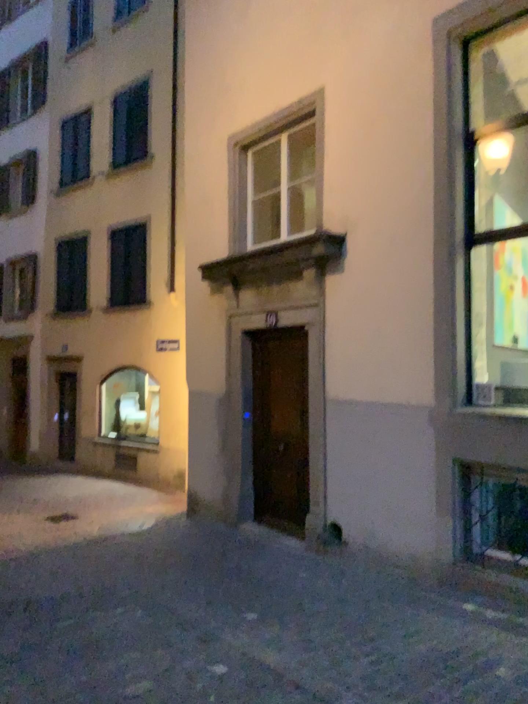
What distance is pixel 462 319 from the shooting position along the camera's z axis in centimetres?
466

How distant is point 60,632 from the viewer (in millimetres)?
3705

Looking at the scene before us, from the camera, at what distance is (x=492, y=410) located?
448 cm

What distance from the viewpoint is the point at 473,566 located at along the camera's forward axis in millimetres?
4492

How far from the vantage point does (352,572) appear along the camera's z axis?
4.69 meters

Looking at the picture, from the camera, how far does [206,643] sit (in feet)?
11.5

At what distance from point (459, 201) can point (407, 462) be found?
2168mm

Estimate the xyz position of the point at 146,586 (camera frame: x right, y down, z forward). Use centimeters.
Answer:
(-91, 188, 455)

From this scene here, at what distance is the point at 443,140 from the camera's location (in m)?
4.67

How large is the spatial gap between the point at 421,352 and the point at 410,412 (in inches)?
20.1

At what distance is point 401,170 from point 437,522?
293 centimetres

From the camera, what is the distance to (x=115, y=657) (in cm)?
333

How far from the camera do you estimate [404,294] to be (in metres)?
4.92

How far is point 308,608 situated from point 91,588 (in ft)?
5.65

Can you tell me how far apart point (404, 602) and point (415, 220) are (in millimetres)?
2967

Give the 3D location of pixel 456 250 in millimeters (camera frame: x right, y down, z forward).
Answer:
(1536, -746, 4633)

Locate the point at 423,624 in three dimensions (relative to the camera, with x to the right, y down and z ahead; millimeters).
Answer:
(1009, 1759, 3668)
